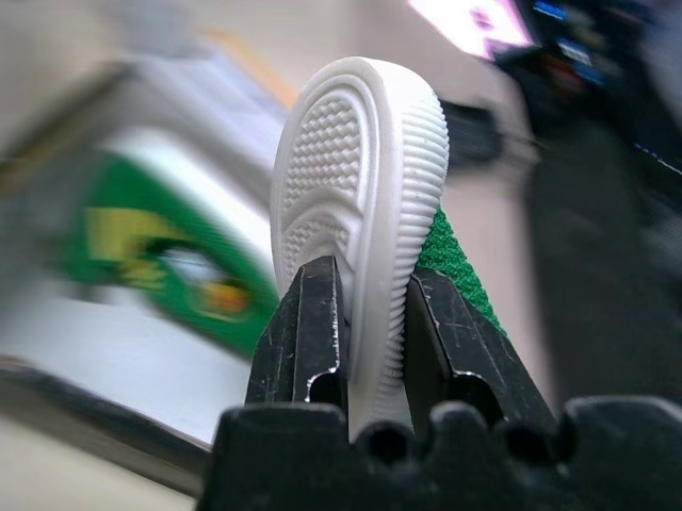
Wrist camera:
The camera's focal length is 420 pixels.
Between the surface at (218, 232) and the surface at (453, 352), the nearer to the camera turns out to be the surface at (453, 352).
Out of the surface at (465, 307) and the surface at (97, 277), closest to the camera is the surface at (465, 307).
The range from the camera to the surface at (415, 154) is 8.6 cm.
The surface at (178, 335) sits 20.8 cm from the camera.
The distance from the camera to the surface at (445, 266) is 9.1 cm.
